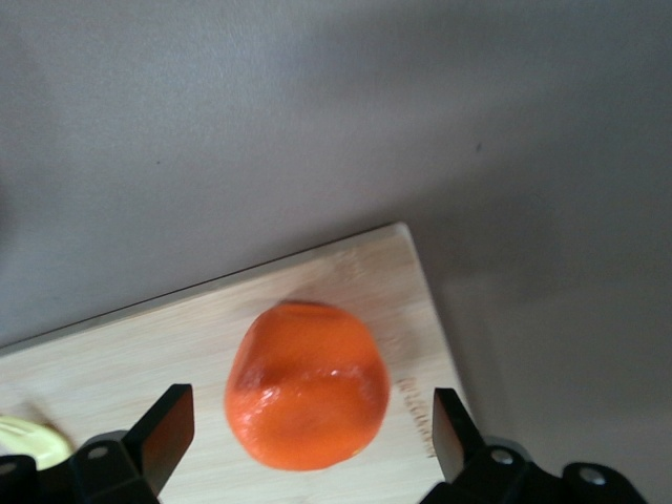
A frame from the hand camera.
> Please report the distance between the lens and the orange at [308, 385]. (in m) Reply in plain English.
From the viewpoint of this photo, the orange at [308, 385] is 0.161m away.
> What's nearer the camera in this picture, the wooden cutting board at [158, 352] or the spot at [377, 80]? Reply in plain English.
From the camera's viewpoint, the closer of the wooden cutting board at [158, 352] and the spot at [377, 80] is the spot at [377, 80].
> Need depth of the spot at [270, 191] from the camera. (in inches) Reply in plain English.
In this image, the depth of the spot at [270, 191] is roughly 7.8in.
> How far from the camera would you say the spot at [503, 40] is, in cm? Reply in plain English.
From the viewpoint of this photo, the spot at [503, 40] is 16.3cm away.
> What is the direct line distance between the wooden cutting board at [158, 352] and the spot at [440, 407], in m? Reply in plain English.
As the crow flies, the wooden cutting board at [158, 352] to the spot at [440, 407] is 0.165m.
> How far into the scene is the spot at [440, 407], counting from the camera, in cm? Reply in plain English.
Measured from the camera, the spot at [440, 407] is 13.9cm away.
